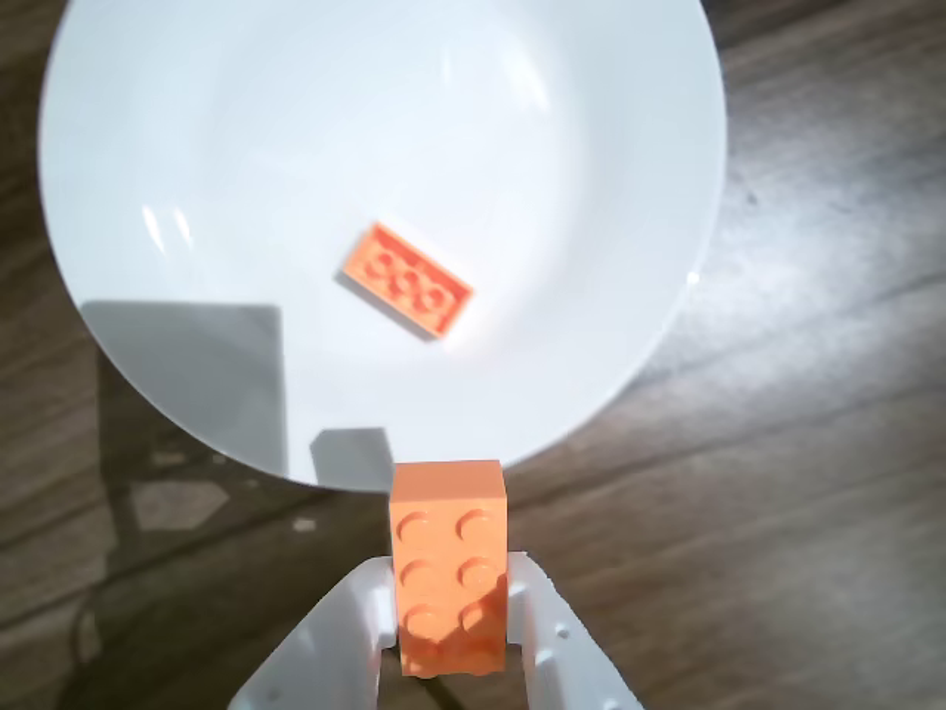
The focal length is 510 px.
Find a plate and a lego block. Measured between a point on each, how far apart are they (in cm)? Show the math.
Plate: pixel (228, 141), depth ≈ 14.7 cm
Lego block: pixel (448, 506), depth ≈ 9.3 cm
Offset across the image ≈ 11.1 cm
Depth offset = 14.7 − 9.3 = 5.4 cm
Straight-line distance = √(offset across the image² + depth offset²) = √(11.1² + 5.4²) = 12.3 cm
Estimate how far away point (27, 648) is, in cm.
16.7
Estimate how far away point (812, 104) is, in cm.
14.5
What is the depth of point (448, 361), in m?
0.14
